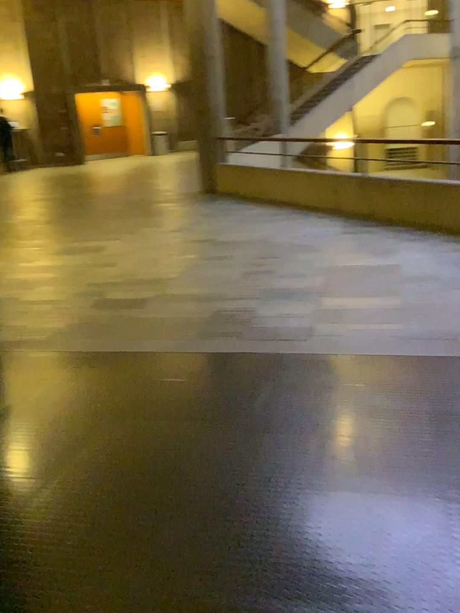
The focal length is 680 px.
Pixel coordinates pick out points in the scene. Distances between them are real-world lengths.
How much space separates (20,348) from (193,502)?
241cm

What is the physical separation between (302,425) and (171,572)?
112cm

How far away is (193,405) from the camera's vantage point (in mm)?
3368

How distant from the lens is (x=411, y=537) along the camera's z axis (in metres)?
2.18

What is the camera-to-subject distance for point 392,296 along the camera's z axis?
4.97 metres

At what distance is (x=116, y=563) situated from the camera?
2.14 metres

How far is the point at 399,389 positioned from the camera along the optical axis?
3396 mm

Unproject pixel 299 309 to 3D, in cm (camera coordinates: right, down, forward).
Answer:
(50, 2, 489)

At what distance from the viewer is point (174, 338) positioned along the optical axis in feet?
14.8

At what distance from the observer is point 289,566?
2076 millimetres

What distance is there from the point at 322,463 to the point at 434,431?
0.56m

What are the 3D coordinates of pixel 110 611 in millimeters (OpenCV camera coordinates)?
(-331, 841, 1929)

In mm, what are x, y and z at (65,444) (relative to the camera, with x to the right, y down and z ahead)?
(-710, 594, 2969)

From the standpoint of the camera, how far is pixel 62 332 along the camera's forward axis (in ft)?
15.5

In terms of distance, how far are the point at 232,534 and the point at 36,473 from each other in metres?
0.91

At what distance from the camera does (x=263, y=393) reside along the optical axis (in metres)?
3.48
